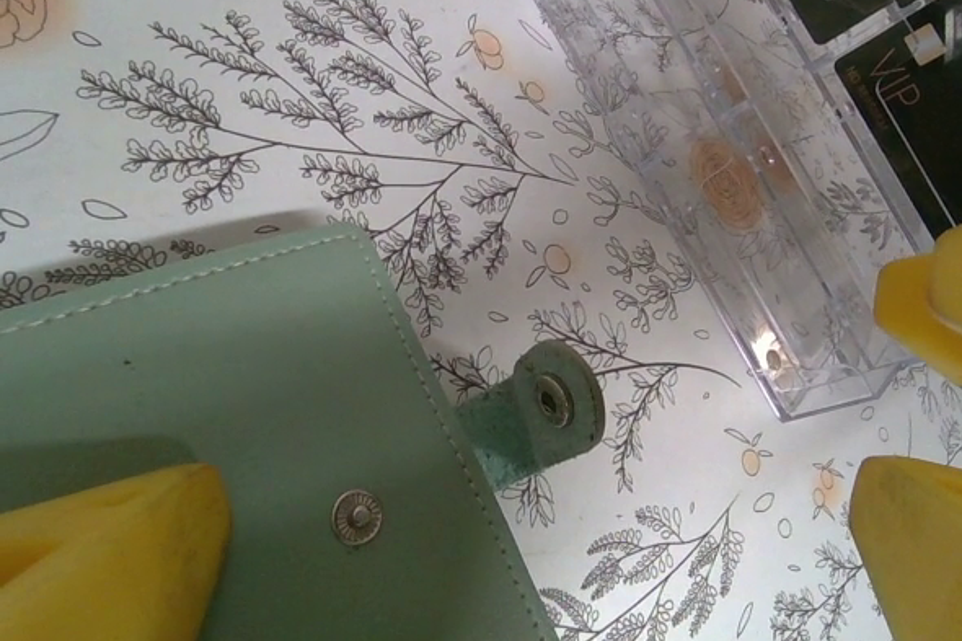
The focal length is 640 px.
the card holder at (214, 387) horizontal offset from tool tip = Left 5.3 cm
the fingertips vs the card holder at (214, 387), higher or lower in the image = Lower
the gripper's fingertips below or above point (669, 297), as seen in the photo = Below
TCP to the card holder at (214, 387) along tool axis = 1.4 cm
